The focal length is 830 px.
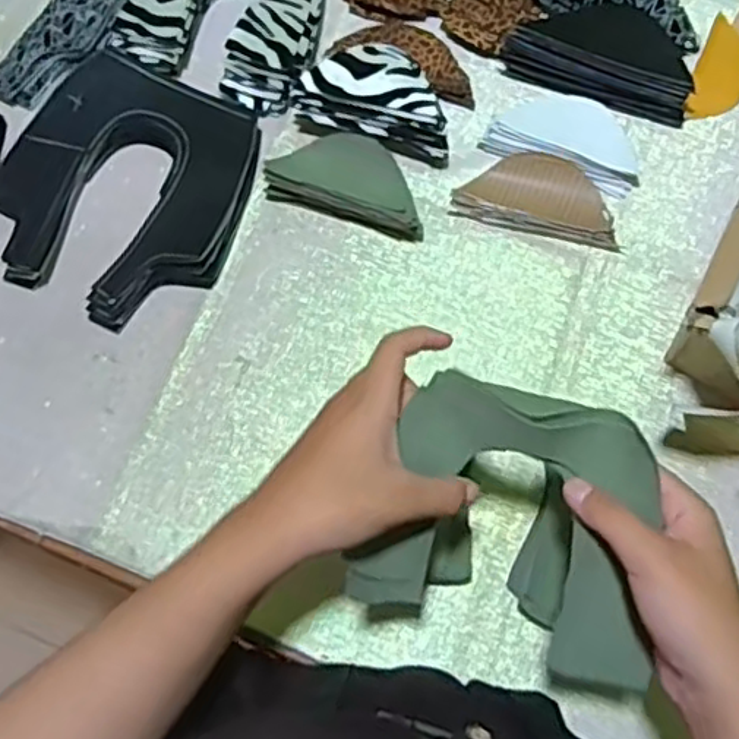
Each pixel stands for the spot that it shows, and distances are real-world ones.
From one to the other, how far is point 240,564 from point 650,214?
40.1 centimetres

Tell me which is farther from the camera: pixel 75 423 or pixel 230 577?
pixel 75 423

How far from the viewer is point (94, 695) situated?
0.381m

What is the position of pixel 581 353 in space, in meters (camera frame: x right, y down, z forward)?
(0.153, -0.015, 0.597)

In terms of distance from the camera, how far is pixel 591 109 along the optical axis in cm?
61.1

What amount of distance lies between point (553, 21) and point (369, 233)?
22.8cm

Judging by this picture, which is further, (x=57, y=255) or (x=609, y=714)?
(x=57, y=255)

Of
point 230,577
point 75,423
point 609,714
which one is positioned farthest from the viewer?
point 75,423

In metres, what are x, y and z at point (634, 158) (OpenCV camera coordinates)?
(0.205, -0.164, 0.612)

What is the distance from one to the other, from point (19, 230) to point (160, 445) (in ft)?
0.643

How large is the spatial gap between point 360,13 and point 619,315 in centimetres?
33.1

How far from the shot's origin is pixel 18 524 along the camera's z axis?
58.8cm

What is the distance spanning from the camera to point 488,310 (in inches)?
23.90

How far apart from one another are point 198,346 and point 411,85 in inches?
9.64

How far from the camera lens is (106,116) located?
62.6cm

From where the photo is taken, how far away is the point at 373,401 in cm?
42.9

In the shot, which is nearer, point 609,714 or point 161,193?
point 609,714

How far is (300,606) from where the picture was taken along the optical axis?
22.15 inches

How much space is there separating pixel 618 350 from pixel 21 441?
42.1 cm

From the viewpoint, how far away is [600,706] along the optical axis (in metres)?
0.545

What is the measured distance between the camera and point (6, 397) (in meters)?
0.608

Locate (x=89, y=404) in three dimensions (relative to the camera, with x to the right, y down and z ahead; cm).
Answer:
(-19.5, 1.9, 60.6)

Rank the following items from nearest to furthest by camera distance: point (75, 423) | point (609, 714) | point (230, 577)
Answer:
point (230, 577)
point (609, 714)
point (75, 423)
